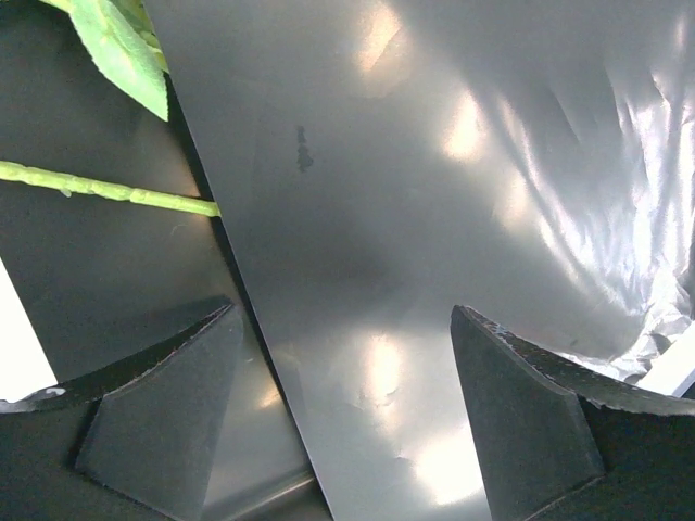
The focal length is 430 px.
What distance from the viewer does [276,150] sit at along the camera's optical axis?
14.1 cm

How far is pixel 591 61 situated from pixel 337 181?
116 mm

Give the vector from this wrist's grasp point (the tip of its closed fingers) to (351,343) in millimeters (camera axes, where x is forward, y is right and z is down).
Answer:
(36, 2, 16)

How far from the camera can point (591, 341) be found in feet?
0.79

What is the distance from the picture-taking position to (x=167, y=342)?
0.351ft

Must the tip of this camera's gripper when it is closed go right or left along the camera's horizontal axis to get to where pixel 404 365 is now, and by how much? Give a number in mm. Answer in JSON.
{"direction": "right", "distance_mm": 27}

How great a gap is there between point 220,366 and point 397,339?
0.09m

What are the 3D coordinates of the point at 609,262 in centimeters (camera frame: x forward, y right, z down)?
(21.9, 13.5, -0.3)

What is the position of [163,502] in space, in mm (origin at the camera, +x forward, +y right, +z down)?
(89, -39, 50)

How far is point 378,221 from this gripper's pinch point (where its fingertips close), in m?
0.04

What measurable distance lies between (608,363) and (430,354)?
5.07 inches

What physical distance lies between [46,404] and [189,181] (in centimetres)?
8.7

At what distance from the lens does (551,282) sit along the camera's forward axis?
0.21 metres

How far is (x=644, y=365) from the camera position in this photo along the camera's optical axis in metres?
0.27

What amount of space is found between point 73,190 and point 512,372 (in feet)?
0.43

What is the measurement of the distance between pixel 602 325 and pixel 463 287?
0.10m

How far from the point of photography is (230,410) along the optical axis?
0.585 feet

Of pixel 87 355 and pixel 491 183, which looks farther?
pixel 491 183

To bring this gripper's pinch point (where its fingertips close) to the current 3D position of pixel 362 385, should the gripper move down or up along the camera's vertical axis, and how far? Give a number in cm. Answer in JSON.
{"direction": "down", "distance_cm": 3.8}

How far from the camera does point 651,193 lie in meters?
0.21

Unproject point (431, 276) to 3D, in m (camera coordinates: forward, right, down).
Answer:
(0.184, 0.035, 0.004)

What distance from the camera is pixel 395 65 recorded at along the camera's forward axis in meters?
0.14

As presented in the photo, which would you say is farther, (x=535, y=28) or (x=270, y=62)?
(x=535, y=28)

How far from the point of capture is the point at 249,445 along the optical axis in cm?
18.9

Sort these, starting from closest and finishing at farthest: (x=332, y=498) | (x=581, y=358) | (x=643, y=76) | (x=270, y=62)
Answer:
(x=270, y=62) < (x=643, y=76) < (x=332, y=498) < (x=581, y=358)

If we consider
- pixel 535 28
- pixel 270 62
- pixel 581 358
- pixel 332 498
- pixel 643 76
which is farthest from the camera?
pixel 581 358

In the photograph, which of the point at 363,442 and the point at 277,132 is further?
the point at 363,442
